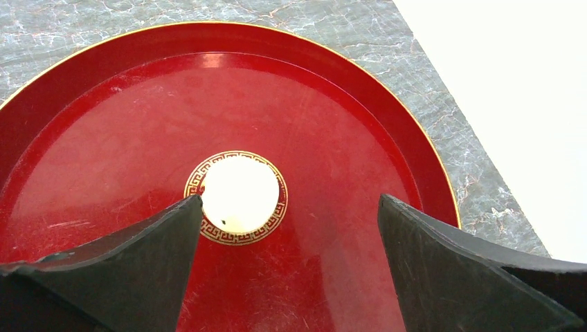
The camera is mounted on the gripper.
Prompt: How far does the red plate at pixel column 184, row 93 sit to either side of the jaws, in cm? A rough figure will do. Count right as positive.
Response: -8

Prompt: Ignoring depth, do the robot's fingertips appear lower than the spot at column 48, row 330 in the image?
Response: nope

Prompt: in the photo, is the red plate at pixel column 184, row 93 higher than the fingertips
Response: yep

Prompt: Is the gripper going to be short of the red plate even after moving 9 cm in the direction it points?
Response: yep

